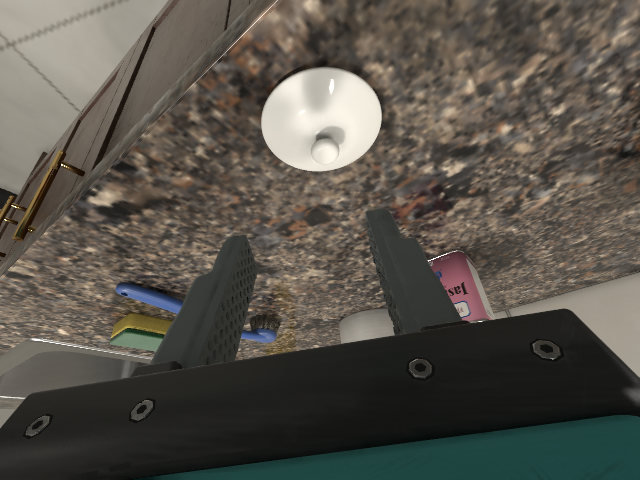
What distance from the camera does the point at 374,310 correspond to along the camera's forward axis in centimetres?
55.2

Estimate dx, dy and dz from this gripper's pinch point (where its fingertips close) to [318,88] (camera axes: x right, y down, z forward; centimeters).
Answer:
(0.4, -9.6, 5.6)

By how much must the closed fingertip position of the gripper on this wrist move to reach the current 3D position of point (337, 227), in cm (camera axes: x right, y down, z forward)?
(2.4, -1.4, 20.6)

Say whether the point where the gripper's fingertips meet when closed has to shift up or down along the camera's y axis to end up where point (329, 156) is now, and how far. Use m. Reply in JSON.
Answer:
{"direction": "up", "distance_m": 0.056}

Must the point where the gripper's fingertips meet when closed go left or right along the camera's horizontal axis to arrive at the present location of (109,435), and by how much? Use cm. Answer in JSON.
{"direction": "left", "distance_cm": 3.2}

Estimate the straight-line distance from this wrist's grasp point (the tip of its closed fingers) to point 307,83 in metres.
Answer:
0.113

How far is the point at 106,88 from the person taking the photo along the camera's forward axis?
0.912 meters

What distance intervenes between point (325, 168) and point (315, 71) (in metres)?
0.079

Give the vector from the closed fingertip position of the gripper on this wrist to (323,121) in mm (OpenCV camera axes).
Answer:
(7, -79, 69)

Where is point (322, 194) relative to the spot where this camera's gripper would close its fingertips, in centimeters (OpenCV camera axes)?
(0.7, -4.3, 16.1)

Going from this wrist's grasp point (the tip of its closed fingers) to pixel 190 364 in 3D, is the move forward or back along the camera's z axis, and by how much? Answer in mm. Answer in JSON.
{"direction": "back", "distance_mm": 66}

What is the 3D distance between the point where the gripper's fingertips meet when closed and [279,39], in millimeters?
129

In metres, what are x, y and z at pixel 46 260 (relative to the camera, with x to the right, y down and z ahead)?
(-0.300, 0.022, 0.366)

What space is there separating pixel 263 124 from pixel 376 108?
79 mm

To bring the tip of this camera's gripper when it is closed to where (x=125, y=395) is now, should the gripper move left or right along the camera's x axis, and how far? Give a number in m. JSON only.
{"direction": "left", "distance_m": 0.033}

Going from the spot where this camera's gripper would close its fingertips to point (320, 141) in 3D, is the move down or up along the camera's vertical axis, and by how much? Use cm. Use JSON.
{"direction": "up", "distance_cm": 6.5}

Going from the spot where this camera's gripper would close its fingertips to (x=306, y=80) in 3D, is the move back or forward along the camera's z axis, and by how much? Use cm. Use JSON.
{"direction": "forward", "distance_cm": 5.4}

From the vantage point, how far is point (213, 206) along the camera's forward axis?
0.315 m

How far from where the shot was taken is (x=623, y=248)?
45.2cm

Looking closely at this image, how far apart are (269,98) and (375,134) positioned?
0.081 m
